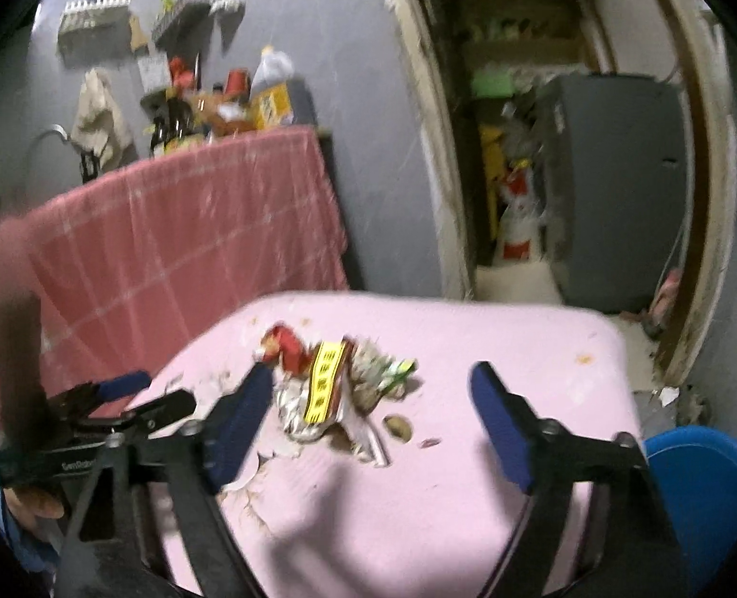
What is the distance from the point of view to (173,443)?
63 mm

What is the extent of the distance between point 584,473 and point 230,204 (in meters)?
0.465

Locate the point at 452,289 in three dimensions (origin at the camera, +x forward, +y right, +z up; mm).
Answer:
(690, 204, 23)

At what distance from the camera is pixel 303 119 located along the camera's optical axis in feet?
1.810

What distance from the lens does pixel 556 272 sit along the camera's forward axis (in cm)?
108.7

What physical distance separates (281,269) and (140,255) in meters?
0.254

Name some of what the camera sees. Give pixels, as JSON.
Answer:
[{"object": "blue bin", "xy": [699, 489]}]

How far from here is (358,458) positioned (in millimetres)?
162

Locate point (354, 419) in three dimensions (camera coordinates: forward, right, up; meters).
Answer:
(0.161, -0.008, -0.070)

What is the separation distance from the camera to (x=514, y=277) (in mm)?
1279

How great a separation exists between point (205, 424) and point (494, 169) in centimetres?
154.4

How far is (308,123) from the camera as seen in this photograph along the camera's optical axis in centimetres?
56.5

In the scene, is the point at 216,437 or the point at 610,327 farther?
the point at 610,327

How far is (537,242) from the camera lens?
4.339 ft

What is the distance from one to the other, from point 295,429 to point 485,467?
12.1cm

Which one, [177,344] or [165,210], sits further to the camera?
[177,344]

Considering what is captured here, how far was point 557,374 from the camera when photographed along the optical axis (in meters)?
0.172
